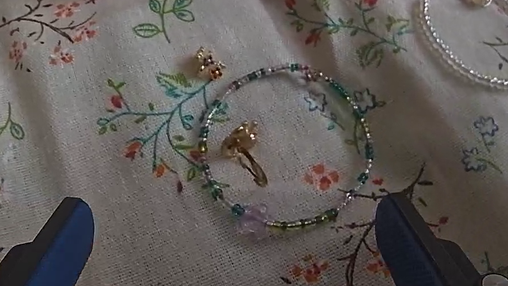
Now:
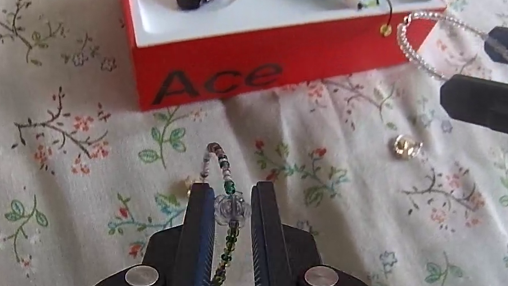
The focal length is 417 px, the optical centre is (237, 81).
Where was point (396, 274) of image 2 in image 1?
[500, 145]
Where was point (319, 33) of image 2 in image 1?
out of view
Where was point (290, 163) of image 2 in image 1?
[333, 17]
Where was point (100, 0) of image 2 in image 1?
out of view
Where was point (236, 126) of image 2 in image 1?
out of view
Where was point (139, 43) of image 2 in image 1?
out of view
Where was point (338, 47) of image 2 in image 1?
out of view
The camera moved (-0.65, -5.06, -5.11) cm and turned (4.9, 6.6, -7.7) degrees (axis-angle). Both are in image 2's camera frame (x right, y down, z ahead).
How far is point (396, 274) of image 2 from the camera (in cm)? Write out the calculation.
Same point in image 1: (500, 145)
Lens distortion: too large to triangulate
Depth by eye ≈ 18.2 cm
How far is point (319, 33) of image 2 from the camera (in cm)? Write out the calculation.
Same point in image 1: out of view, so can't triangulate
Depth by eye ≈ 20.6 cm
